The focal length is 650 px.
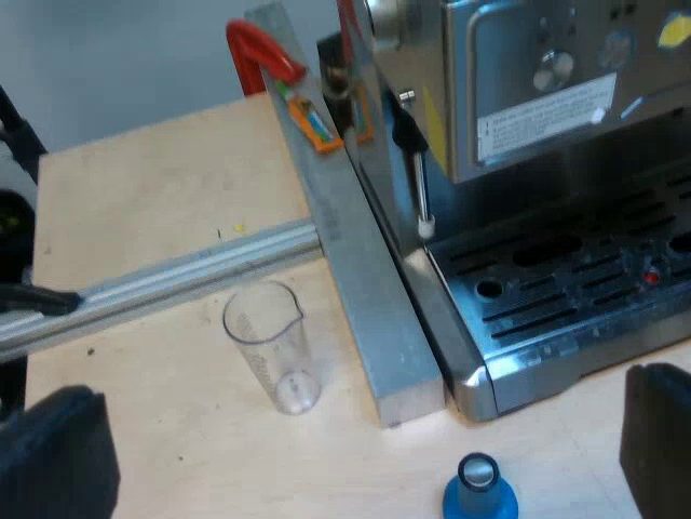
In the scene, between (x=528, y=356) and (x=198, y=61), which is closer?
(x=528, y=356)

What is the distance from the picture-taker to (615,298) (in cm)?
47.5

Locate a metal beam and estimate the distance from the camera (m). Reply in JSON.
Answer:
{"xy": [362, 292], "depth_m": 0.520}

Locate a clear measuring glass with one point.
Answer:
(270, 346)

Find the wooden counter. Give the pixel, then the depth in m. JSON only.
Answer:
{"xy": [162, 184], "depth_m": 0.716}

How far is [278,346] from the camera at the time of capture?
17.16 inches

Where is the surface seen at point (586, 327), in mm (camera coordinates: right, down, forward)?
(164, 36, 466)

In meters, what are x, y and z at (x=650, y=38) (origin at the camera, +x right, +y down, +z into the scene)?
(0.133, -0.107, 0.297)

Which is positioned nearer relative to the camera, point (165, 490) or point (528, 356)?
point (528, 356)

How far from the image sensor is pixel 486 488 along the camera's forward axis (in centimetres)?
39.3

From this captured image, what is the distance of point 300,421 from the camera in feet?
1.70

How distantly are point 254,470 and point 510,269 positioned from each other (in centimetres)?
24.8

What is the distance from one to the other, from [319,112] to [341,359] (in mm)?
255

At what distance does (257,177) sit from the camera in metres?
0.70

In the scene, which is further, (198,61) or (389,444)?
(198,61)

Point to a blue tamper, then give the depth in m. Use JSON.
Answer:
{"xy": [478, 492], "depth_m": 0.394}

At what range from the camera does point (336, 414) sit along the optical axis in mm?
516

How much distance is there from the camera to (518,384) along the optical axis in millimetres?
464

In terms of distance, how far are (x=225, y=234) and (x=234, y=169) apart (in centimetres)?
9.3

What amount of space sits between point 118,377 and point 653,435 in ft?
1.73

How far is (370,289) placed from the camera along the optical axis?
521 millimetres
